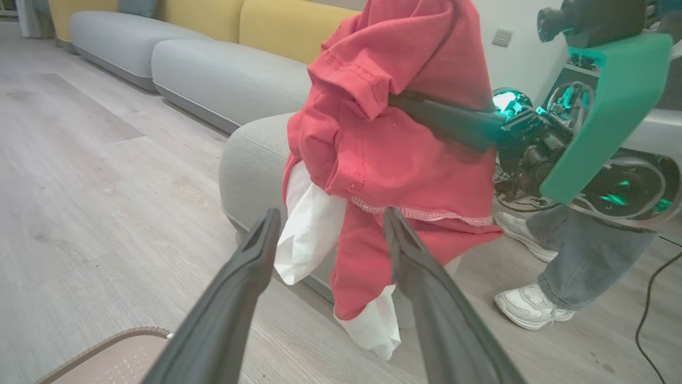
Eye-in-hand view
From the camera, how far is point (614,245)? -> Around 24.1 inches.
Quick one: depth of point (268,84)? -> Around 42.5 inches.
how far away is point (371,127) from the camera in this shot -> Around 7.3 inches.
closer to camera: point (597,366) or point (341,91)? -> Point (341,91).
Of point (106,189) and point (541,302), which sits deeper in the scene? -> Point (106,189).
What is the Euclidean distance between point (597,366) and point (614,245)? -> Around 13.8 inches.
